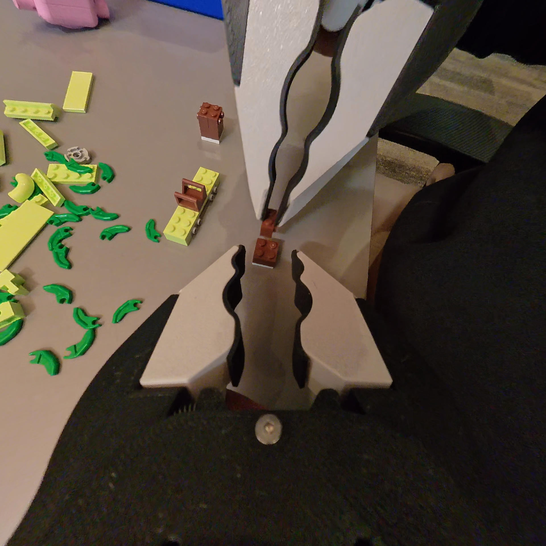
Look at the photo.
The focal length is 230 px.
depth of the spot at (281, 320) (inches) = 6.3
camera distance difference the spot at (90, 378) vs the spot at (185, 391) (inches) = 2.8
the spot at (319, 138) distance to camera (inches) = 4.1
